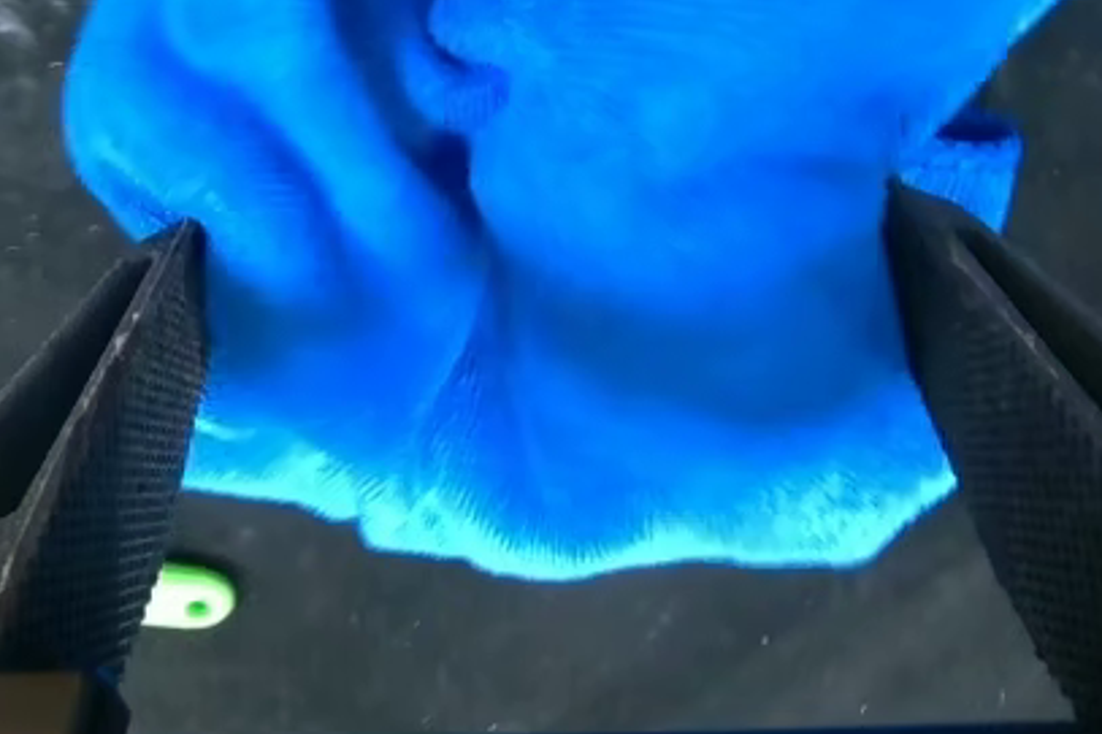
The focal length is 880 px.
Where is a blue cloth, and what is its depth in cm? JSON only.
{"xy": [537, 36], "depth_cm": 9.3}
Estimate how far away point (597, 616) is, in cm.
19.3
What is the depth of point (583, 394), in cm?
11.0
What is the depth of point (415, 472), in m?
0.120
